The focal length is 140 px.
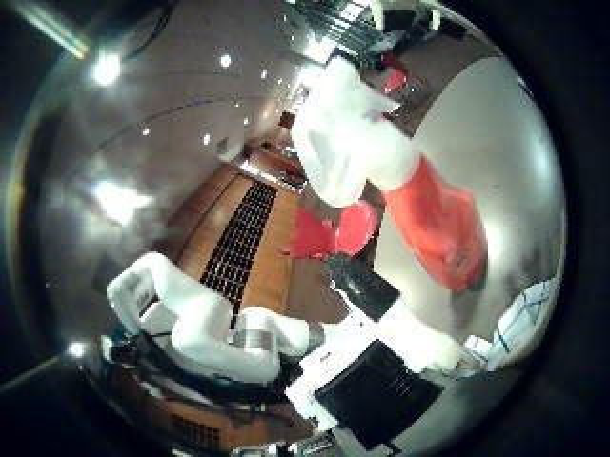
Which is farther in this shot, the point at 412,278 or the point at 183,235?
the point at 183,235

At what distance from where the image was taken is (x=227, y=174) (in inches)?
157.33

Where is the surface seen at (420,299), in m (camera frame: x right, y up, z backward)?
(0.203, -0.130, -0.189)

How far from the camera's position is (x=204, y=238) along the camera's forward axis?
2667 mm

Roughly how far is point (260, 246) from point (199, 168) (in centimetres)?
239.1

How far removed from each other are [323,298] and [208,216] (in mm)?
3001

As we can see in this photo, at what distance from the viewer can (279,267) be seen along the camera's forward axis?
2978 mm

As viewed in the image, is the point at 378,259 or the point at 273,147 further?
the point at 273,147

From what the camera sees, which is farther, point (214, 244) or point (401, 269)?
point (214, 244)

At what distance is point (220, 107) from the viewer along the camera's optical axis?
2.234 m

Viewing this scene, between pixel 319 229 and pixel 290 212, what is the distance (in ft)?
9.654

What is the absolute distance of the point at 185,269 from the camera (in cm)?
215.8

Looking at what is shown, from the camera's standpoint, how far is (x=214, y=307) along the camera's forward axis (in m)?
0.217

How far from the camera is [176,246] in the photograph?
2.291 meters

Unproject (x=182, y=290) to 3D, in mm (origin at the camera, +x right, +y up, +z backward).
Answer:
(-227, -123, -206)

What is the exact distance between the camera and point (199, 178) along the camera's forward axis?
303.6 cm

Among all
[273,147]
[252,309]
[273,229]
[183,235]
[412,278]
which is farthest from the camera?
[273,147]

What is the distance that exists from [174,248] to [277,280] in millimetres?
2205

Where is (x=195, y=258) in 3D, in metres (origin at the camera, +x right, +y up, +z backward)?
(-2.085, -0.635, -2.365)

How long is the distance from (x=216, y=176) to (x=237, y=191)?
0.885m

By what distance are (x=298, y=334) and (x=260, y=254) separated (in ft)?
9.438

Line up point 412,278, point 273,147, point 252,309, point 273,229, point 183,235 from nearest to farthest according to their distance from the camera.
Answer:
1. point 412,278
2. point 252,309
3. point 183,235
4. point 273,229
5. point 273,147

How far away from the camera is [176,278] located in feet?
0.707
